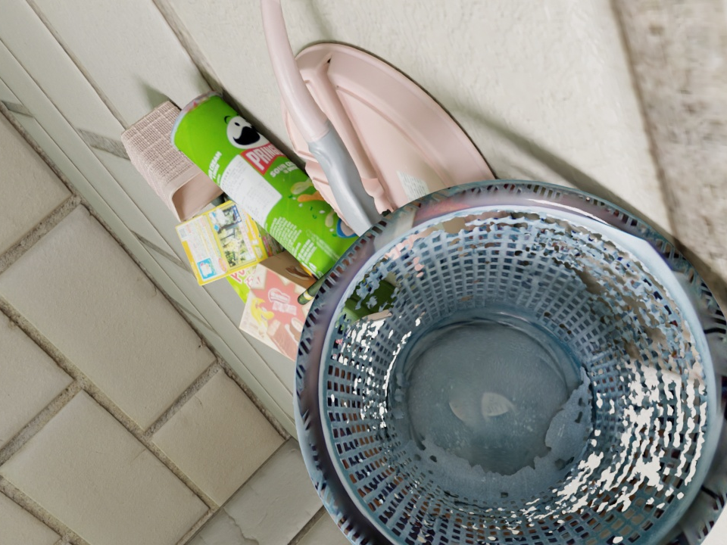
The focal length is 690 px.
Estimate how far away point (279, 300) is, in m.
0.797
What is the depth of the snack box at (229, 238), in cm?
89.0
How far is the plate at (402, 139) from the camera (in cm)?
53.5
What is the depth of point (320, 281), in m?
0.759
